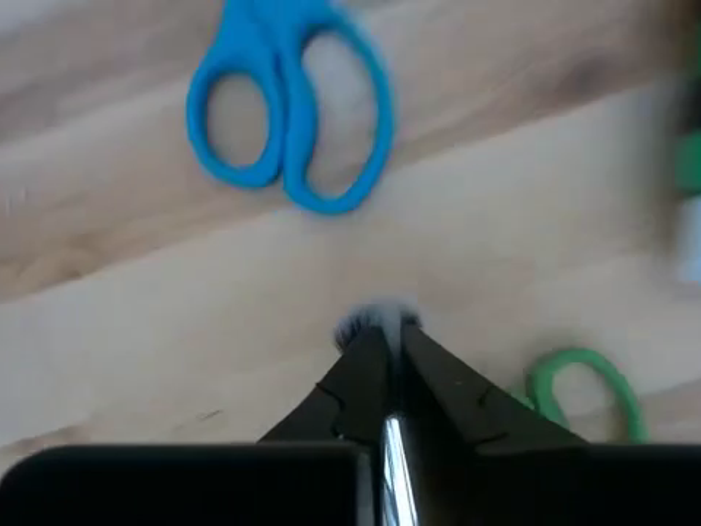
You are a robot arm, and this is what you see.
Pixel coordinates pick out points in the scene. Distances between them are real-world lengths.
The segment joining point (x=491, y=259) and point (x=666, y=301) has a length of 5.3cm.
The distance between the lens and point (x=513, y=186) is 13.5cm.
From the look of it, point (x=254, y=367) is 14.7cm from the camera.
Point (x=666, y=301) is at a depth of 13.7cm.
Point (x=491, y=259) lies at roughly 13.8cm from the camera.
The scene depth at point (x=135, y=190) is 14.1cm.
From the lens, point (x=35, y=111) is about 13.9cm away.
